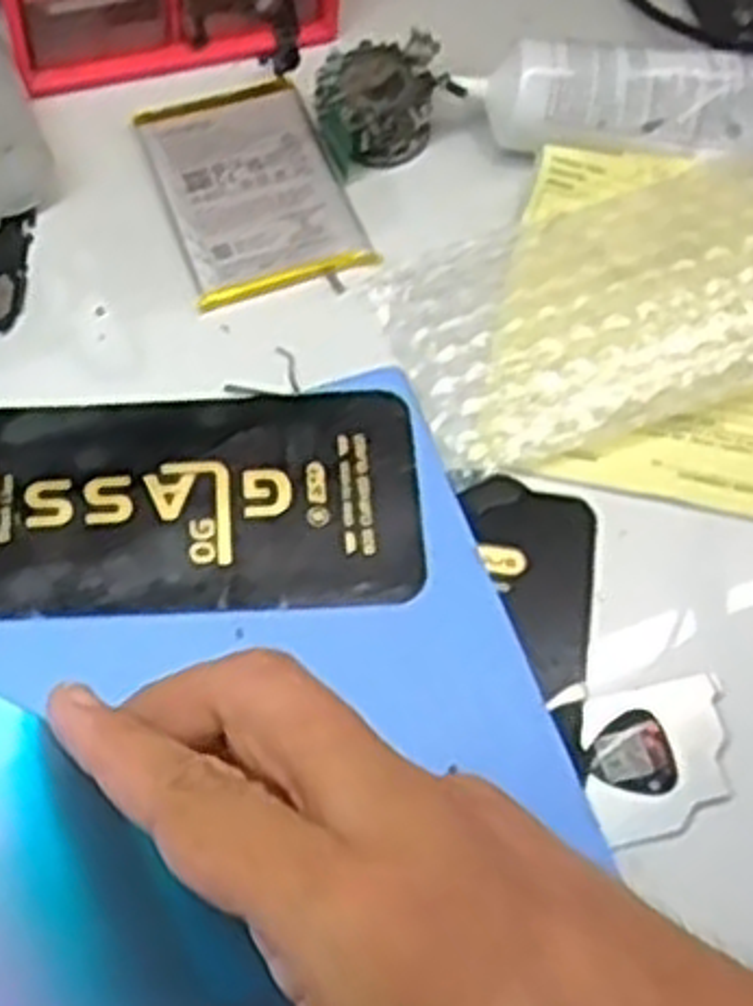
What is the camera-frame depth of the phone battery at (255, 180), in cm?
47.7
